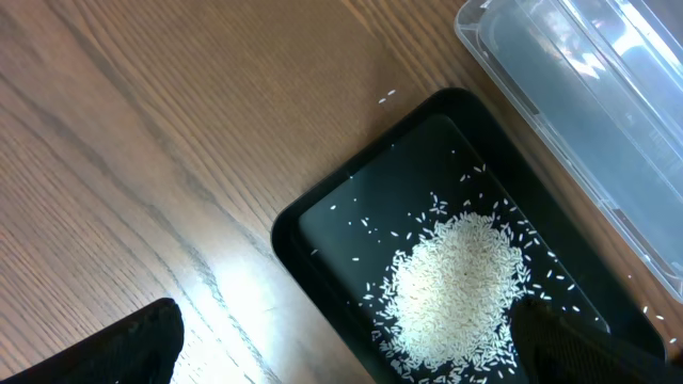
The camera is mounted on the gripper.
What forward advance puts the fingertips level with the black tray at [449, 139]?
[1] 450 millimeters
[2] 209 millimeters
[2]
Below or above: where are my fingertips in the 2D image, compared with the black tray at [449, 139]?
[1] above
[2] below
[2]
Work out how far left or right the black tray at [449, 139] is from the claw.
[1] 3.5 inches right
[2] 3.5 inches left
[1]
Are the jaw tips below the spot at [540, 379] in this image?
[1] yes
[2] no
[2]
